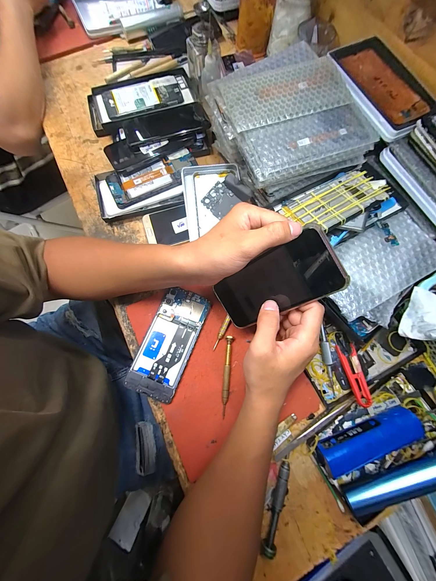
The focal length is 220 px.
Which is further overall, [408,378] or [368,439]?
[408,378]

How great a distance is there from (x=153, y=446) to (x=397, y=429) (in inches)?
16.12

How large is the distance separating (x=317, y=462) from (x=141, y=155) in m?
0.541

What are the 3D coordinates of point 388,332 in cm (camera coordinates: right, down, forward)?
(25.7, 6.3, 32.6)

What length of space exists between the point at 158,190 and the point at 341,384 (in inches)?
16.66

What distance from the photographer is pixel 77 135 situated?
1.388ft

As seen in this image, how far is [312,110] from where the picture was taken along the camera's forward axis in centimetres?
29.5

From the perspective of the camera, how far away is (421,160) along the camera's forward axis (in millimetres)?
305

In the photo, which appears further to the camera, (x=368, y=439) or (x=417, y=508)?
(x=417, y=508)

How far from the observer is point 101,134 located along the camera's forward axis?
1.373ft

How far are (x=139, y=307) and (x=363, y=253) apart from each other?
1.101ft

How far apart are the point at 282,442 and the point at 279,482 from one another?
0.043 m

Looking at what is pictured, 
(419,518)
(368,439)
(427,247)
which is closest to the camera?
(368,439)

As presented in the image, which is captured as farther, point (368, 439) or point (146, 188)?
point (146, 188)

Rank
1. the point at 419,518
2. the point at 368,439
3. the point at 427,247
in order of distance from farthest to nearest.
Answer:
the point at 419,518
the point at 427,247
the point at 368,439

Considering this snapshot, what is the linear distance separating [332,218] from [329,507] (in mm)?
380

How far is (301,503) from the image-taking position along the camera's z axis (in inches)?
10.93

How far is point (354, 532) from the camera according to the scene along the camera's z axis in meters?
0.268

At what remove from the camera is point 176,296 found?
1.110 ft

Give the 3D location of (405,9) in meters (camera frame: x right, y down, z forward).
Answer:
(0.265, -0.396, 0.304)

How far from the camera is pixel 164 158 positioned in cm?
38.5

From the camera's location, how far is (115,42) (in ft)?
1.574

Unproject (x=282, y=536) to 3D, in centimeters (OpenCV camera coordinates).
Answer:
(8.0, 30.5, 26.7)
